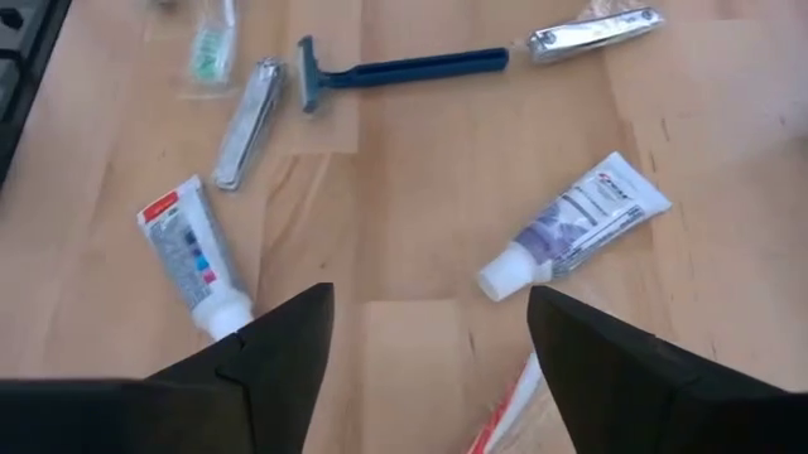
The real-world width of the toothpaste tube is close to 28 mm.
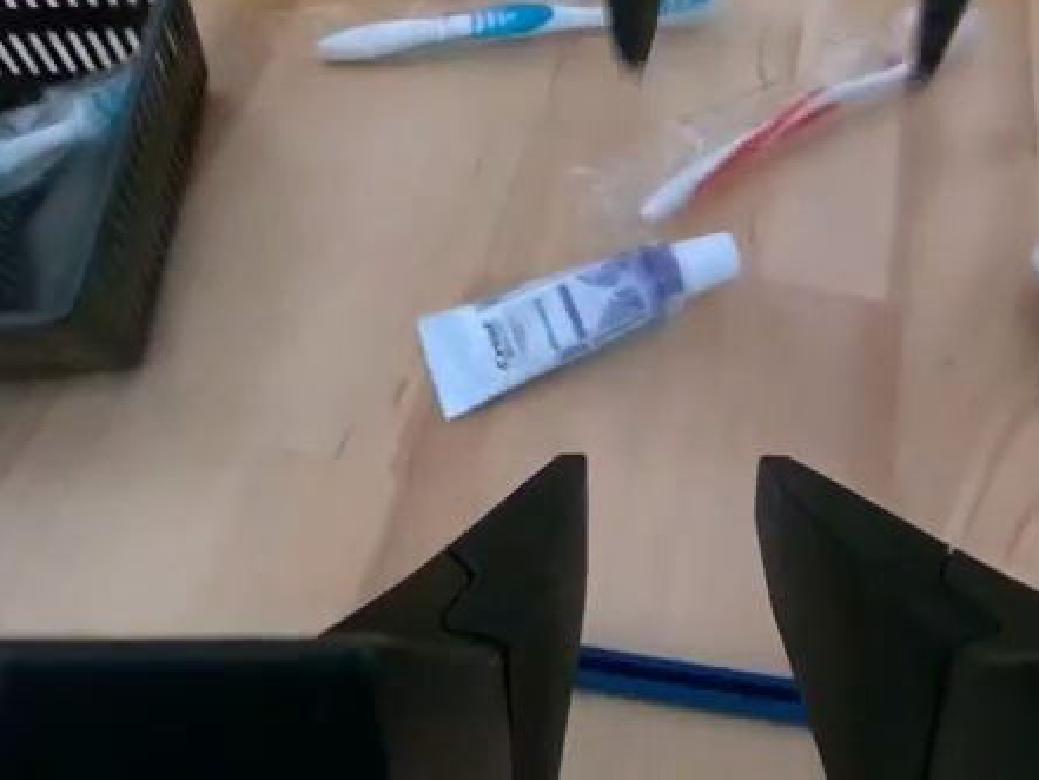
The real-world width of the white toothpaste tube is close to 27 mm.
